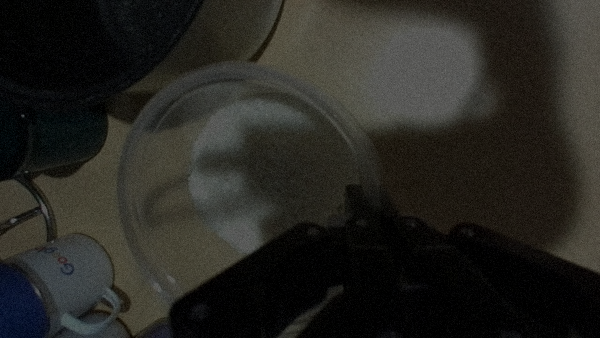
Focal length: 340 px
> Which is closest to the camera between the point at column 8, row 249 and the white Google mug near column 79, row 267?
the white Google mug near column 79, row 267
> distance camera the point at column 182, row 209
9 inches
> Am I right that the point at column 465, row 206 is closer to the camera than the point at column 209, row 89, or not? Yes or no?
no
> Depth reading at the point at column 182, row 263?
8 inches
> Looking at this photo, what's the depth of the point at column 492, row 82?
11 inches
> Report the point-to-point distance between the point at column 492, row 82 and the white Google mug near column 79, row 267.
17 inches
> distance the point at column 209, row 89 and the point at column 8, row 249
17 inches
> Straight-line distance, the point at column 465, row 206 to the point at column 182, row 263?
9 inches
